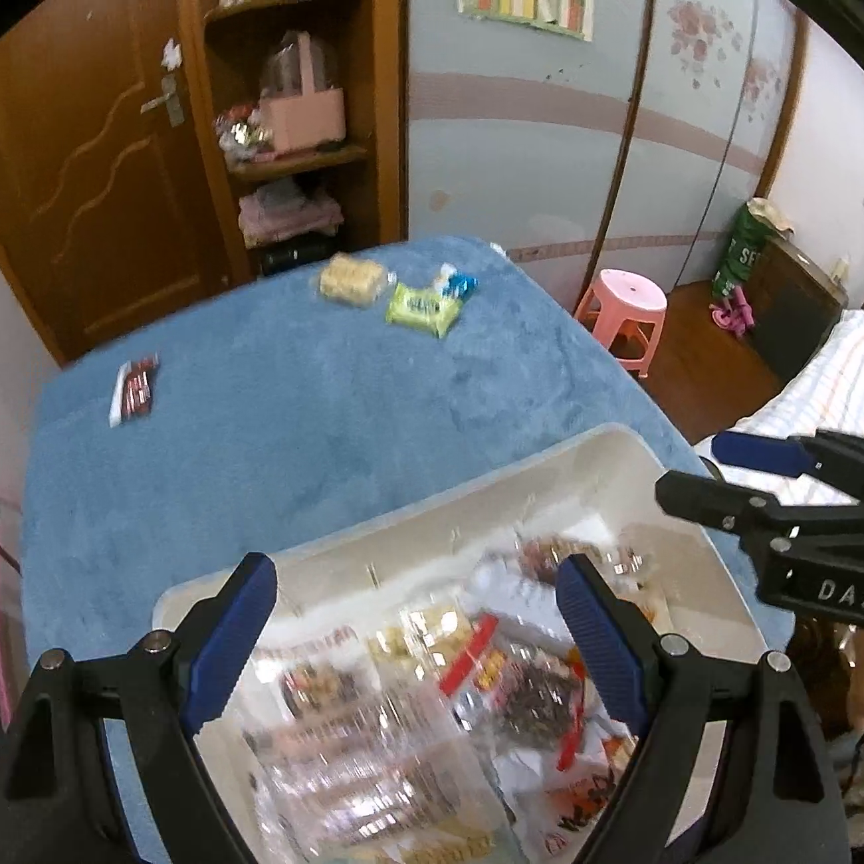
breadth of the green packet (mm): 73
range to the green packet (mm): 411
